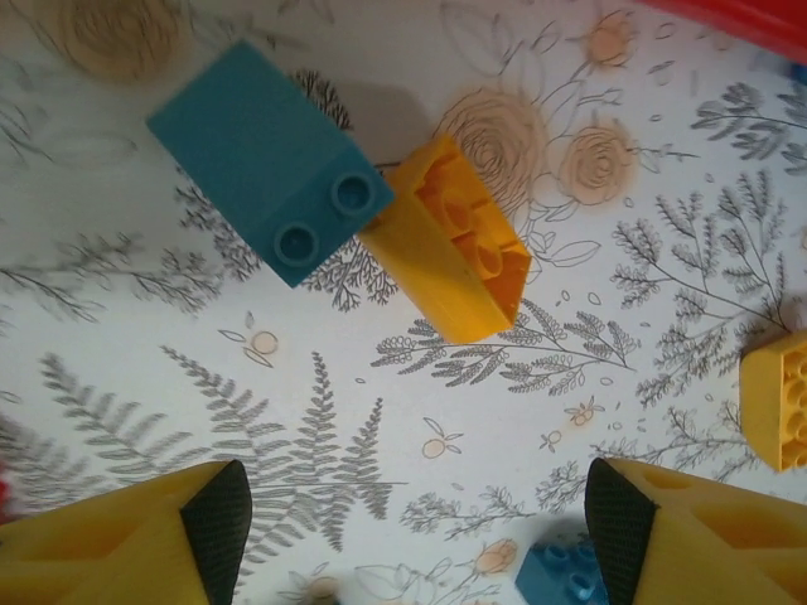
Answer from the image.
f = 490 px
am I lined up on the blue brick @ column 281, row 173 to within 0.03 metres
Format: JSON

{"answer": false}

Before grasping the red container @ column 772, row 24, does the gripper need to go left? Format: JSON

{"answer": false}

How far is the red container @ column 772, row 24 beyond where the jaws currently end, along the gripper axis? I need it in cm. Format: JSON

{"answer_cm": 8.9}

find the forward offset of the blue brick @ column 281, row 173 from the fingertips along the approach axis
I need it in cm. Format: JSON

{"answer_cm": 3.7}

